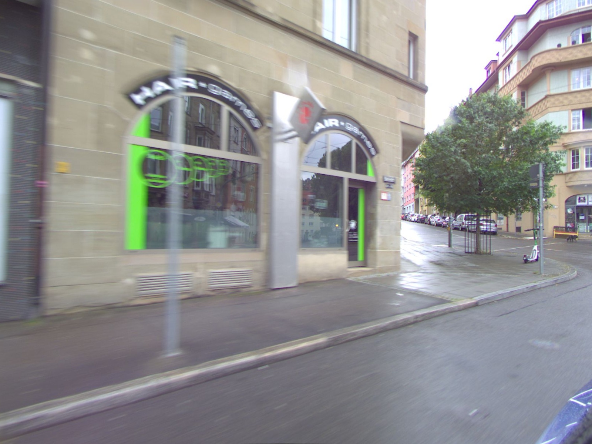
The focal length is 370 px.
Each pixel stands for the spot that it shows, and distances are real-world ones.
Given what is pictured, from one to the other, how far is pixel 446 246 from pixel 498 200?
192 inches

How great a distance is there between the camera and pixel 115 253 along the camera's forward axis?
5.59 metres

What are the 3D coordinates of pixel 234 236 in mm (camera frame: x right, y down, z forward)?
(-1173, 273, 6933)

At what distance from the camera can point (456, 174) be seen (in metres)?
14.2

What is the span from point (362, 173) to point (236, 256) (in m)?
4.31

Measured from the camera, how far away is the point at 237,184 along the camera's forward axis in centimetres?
783

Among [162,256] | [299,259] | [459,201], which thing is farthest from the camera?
[459,201]

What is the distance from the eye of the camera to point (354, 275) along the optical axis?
8897mm

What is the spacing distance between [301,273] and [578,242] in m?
25.7

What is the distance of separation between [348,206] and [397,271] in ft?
7.64

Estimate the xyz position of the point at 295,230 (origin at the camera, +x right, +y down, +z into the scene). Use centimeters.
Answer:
(-2, 17, 758)

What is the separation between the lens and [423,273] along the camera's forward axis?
9561 mm

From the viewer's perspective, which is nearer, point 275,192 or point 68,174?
point 68,174

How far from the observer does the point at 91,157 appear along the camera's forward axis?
5383 millimetres

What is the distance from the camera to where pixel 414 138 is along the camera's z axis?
1079 cm

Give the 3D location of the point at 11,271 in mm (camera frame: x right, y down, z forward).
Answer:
(-3748, 634, 4759)

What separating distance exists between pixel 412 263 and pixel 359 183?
136 inches

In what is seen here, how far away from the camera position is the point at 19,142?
15.7 feet

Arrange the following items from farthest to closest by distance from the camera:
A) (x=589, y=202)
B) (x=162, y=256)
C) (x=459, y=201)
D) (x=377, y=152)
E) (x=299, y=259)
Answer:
(x=589, y=202), (x=459, y=201), (x=377, y=152), (x=299, y=259), (x=162, y=256)

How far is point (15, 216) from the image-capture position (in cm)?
478

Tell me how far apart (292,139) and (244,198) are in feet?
5.14

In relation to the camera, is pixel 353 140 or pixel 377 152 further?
pixel 377 152

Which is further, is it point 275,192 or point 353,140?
point 353,140
